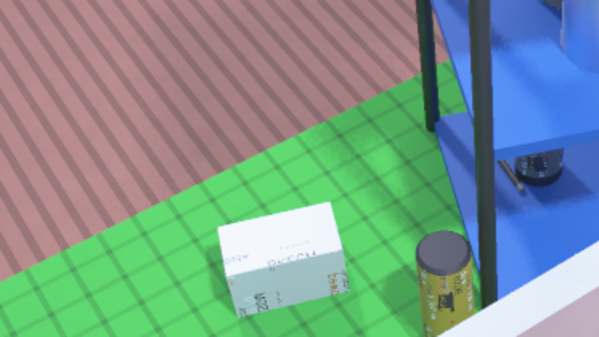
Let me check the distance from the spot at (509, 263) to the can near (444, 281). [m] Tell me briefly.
It comes to 0.16 meters.

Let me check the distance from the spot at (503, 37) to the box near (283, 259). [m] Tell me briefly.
It comes to 0.31 meters.

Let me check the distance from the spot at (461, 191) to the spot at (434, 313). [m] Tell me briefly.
It comes to 0.20 meters.

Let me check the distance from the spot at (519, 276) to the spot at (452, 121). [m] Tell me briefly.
It comes to 0.24 meters.

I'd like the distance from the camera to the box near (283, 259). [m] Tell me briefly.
1.25 meters from the camera.

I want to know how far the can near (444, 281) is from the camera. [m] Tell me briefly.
I'd say 1.15 meters.

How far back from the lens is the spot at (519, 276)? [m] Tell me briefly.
Depth: 1.27 meters.

